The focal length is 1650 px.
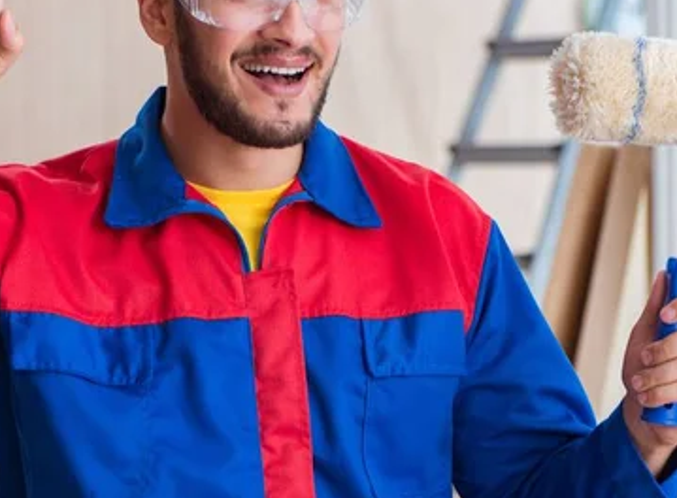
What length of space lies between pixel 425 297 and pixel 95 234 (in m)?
0.39

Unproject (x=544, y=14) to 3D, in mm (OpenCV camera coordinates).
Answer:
(718, -821, 5766)

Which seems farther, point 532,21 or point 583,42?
point 532,21

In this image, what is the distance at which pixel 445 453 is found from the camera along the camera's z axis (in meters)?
1.93

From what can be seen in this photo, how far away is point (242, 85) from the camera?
6.17 ft

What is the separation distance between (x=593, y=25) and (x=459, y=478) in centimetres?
373

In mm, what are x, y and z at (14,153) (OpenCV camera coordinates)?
(-1152, -338, 5821)

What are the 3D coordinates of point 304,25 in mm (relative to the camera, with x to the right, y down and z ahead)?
(-38, -252, 1851)

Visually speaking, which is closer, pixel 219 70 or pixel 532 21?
pixel 219 70

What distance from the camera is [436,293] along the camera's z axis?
1.90 meters

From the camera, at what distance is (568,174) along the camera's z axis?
4.07 m

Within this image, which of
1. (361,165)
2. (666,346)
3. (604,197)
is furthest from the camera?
(604,197)

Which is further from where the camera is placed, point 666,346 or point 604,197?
point 604,197

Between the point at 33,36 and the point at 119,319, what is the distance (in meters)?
4.14

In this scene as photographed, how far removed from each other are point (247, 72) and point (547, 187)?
3.98 meters

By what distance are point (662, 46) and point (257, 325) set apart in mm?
534

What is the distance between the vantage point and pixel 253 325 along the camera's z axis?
1.84 metres

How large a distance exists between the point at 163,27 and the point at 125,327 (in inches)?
16.3

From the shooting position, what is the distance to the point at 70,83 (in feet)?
19.1

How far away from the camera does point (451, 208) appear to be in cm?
197

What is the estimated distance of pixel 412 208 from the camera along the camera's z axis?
6.43ft

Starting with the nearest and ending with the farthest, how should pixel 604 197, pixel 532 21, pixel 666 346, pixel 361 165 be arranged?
pixel 666 346 < pixel 361 165 < pixel 604 197 < pixel 532 21

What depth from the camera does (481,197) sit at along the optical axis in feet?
19.1
